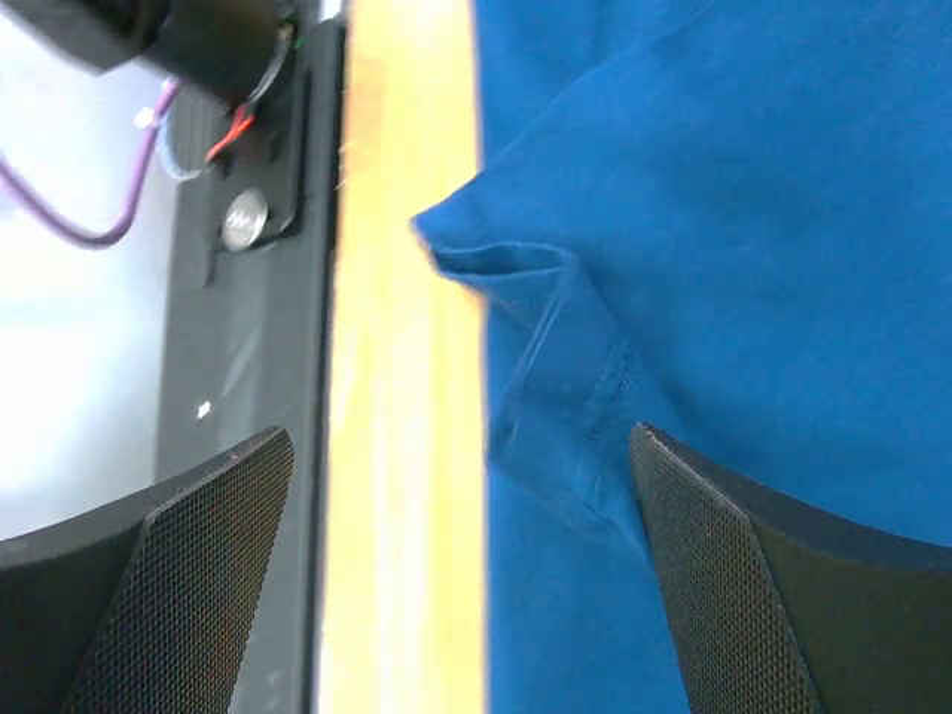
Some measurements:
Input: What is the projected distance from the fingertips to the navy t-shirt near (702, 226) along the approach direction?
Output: 5.6 cm
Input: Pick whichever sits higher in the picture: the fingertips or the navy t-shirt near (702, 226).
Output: The navy t-shirt near (702, 226)
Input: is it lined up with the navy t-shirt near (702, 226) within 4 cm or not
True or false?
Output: False
